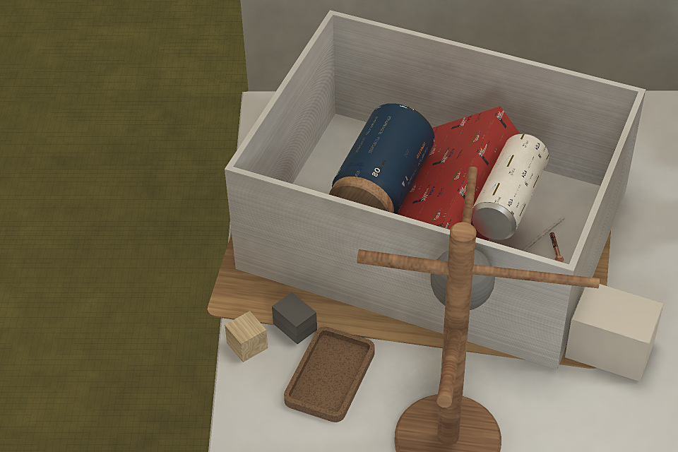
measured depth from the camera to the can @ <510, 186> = 1.5 metres
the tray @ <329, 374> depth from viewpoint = 1.5 metres
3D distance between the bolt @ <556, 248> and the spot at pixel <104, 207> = 1.6 metres
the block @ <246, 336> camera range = 1.5 metres
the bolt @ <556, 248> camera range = 1.6 metres
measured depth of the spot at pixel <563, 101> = 1.7 metres
